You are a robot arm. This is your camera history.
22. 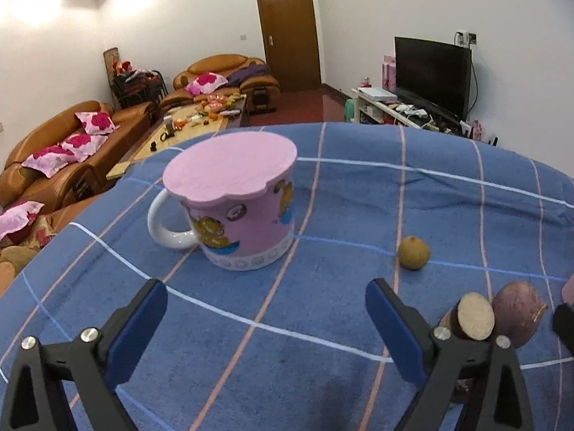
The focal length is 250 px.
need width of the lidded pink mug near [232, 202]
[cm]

I'd say 8.1 centimetres.

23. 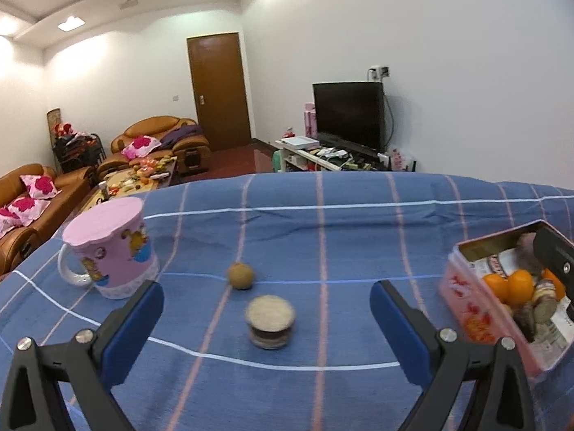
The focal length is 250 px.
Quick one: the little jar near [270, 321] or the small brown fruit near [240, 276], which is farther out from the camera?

The small brown fruit is the farther one.

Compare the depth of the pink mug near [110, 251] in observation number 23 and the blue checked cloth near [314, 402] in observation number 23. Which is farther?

I think the pink mug.

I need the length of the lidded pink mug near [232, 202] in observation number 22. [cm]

11.8 centimetres.

